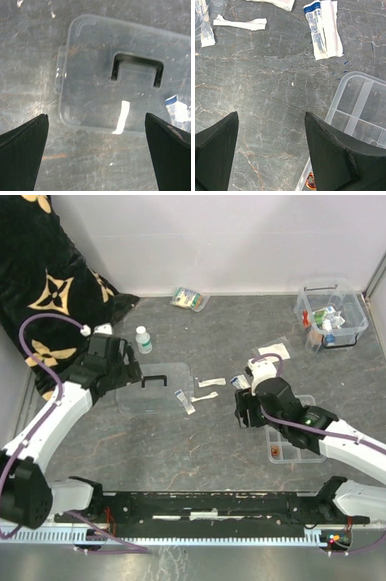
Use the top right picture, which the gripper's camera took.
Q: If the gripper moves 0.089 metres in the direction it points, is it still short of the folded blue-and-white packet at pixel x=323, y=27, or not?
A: yep
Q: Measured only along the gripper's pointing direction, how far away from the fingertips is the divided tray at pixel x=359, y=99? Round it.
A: about 7 centimetres
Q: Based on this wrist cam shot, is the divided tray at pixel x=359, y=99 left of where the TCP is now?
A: nope
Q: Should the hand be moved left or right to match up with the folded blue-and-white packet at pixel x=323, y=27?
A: right
